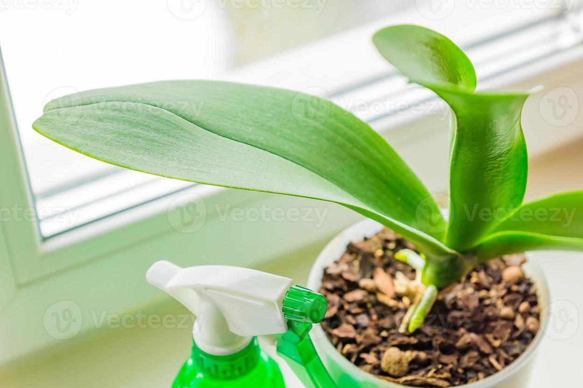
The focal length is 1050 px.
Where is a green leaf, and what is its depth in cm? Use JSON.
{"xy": [249, 145], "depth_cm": 49.3}
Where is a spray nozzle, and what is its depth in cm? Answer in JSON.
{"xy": [253, 316], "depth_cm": 48.0}
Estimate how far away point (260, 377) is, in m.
0.54
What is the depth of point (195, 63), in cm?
65.7
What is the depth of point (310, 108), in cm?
52.0
